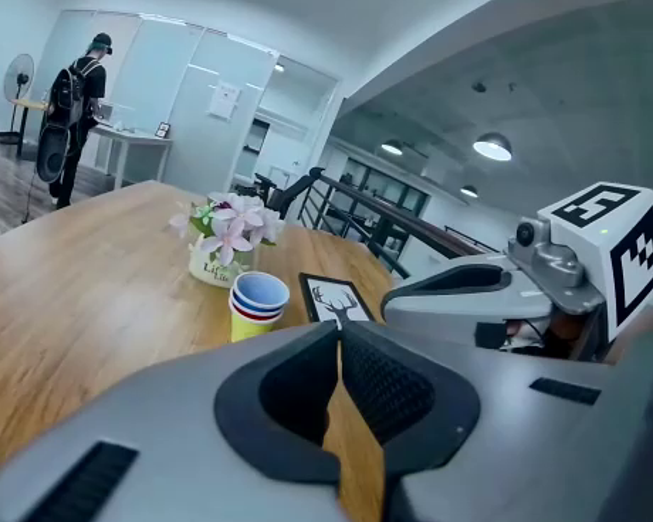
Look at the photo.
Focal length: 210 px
the spot at (476, 237) depth value: 5.52 m
dist the spot at (152, 230) to the spot at (308, 196): 3.18 m
Distance (the spot at (408, 87), the spot at (476, 237)): 4.65 m
the spot at (308, 196) distance to camera: 3.46 m
the spot at (383, 349) z distance from camera: 0.08 m
nearer item, the spot at (533, 212) vs the spot at (152, 230): the spot at (152, 230)
